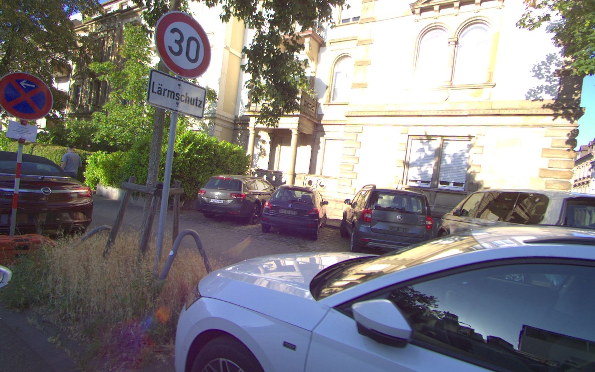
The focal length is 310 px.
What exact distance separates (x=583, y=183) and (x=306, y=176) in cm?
6053

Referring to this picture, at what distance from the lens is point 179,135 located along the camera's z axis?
10.9m

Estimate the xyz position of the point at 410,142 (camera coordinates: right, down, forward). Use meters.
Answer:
(4.37, -1.96, 11.95)

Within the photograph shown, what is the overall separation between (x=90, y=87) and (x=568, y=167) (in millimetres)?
33948

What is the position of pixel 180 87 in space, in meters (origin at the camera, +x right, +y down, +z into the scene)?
(-1.16, -1.01, 3.02)

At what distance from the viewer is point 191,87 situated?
3087 mm

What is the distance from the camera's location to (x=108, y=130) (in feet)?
42.0

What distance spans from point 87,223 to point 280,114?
393 cm

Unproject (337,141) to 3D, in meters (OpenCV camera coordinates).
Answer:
(1.93, -2.51, 15.17)

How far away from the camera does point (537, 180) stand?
9749mm

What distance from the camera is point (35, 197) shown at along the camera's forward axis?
4585 mm

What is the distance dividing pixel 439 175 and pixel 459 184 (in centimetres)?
85

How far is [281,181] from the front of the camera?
1488 cm

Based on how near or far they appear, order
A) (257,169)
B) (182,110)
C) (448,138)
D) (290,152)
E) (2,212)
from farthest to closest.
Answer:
1. (257,169)
2. (290,152)
3. (448,138)
4. (2,212)
5. (182,110)

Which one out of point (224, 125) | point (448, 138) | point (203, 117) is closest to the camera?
point (203, 117)

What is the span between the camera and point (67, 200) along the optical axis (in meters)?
5.06

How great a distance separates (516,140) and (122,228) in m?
11.9

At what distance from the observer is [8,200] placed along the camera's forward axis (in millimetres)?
4410

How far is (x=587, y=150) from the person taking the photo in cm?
5490

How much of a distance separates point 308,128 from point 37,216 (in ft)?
38.9

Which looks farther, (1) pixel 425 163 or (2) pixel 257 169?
(2) pixel 257 169

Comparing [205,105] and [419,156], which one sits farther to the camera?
[419,156]

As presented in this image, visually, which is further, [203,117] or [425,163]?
[425,163]
